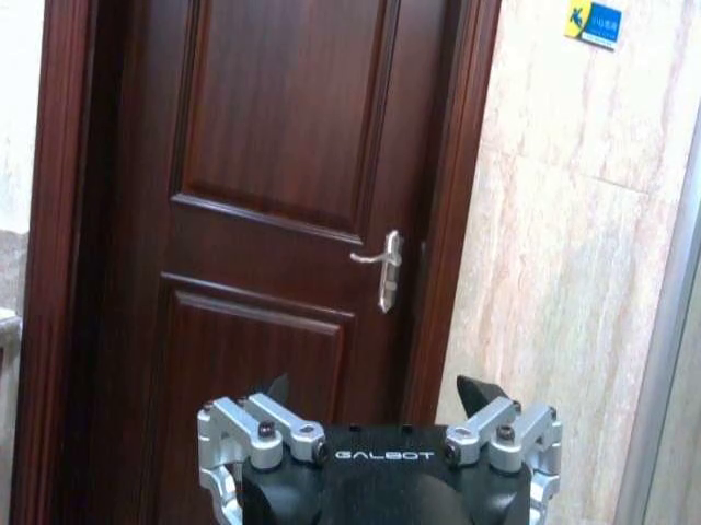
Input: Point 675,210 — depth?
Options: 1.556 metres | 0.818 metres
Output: 0.818 metres
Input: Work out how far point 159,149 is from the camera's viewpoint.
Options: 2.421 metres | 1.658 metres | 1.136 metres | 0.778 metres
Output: 0.778 metres
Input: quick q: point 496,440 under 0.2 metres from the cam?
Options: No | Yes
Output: Yes
